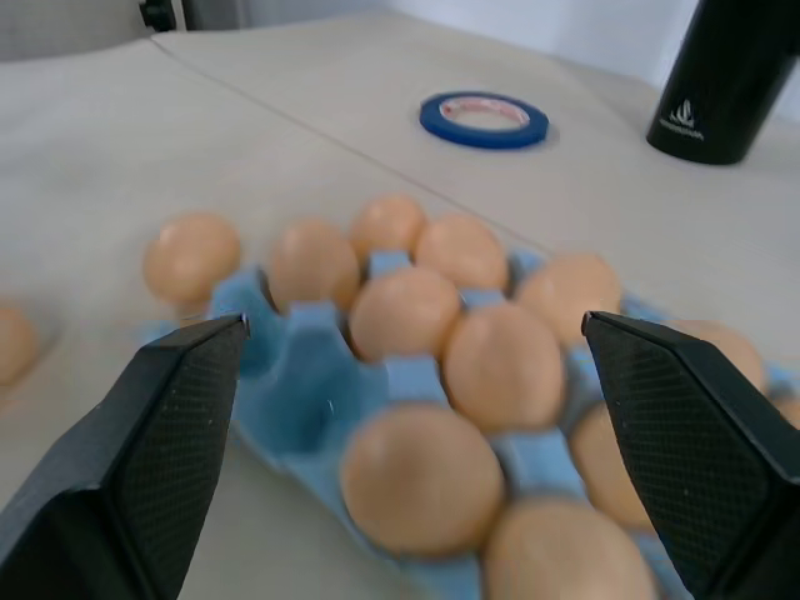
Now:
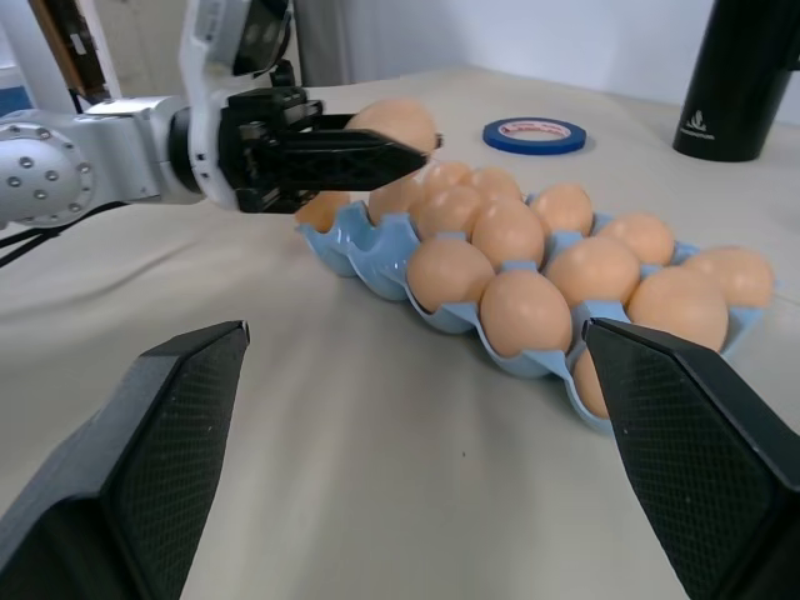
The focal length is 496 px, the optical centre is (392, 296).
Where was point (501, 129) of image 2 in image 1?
[442, 108]
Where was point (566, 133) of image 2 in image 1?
[523, 117]
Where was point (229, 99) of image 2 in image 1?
out of view
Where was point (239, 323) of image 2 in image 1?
on the gripper
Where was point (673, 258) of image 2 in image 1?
hidden
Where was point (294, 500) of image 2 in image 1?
out of view
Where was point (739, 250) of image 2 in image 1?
out of view
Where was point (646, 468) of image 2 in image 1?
on the gripper
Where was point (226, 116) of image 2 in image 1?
out of view
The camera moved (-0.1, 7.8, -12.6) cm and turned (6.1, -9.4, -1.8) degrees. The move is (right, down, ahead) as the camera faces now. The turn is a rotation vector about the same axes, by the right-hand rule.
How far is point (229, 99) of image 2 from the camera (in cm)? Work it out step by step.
In image 1: out of view, so can't triangulate
Depth by eye ≈ 24.9 cm
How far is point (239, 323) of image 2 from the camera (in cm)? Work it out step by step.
In image 1: it moves with the camera, so can't triangulate
Depth by eye ≈ 9.7 cm
